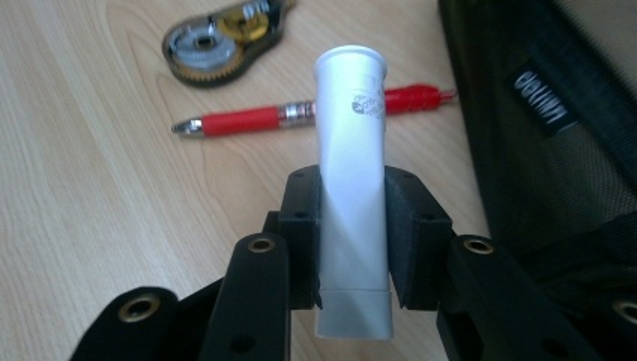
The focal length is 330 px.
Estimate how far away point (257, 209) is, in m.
0.15
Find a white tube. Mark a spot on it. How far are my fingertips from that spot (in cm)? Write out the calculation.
Where the fingertips would meet: pixel (343, 199), depth ≈ 11.2 cm
White tube: pixel (350, 151), depth ≈ 10.0 cm
Ahead = object depth − fingertip depth = 10.0 − 11.2 = -1.2 cm
Right of the fingertips ≈ 0.1 cm
Down from the fingertips ≈ -1.5 cm
Straight-line distance = √(ahead² + right² + down²) = √((-1.2)² + 0.1² + (-1.5)²) = 1.9 cm
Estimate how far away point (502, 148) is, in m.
0.12
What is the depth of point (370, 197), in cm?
9.6
